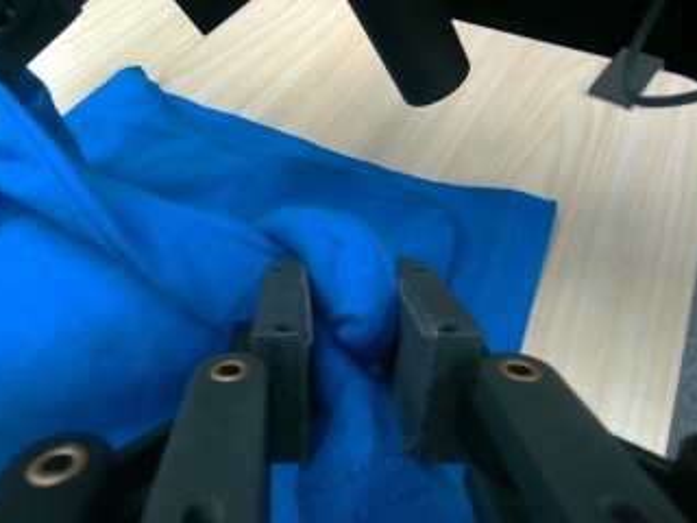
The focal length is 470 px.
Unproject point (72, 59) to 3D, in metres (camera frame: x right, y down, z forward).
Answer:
(-0.157, -0.115, 0.255)

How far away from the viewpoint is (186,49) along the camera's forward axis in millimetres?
264

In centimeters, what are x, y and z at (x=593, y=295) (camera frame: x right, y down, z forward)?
(8.8, 1.2, 17.9)

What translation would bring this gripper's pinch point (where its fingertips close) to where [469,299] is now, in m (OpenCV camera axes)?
(0.043, 0.006, 0.058)

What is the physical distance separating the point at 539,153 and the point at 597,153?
26 mm

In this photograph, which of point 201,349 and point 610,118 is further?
point 610,118

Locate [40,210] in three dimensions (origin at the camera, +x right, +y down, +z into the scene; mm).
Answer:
(-74, -12, 106)

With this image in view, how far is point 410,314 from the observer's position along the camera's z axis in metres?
0.086

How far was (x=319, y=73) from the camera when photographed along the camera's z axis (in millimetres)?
253

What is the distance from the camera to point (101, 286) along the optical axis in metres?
0.095

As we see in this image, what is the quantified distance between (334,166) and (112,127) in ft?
0.339

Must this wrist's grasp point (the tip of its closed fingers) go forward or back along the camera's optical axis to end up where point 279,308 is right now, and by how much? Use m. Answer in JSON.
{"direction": "back", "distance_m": 0.032}

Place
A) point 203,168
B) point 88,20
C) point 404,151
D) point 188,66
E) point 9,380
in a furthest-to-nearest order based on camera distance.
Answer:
1. point 88,20
2. point 188,66
3. point 404,151
4. point 203,168
5. point 9,380

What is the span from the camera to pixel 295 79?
0.816ft

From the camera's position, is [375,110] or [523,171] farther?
[375,110]

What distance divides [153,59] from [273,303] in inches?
9.14

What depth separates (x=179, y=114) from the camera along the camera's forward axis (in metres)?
0.222

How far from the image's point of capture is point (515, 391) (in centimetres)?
6.6

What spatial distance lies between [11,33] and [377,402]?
12.5 centimetres

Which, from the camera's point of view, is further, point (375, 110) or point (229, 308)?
point (375, 110)

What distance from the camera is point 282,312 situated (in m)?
0.080

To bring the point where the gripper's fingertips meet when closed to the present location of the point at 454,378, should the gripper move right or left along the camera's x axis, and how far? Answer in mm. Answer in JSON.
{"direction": "right", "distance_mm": 17}

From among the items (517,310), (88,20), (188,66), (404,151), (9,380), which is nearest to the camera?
(9,380)

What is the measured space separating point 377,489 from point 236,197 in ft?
0.454

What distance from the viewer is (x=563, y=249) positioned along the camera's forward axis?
19.0 centimetres

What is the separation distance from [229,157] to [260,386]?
0.156 m

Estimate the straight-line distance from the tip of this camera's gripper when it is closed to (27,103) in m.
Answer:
0.103
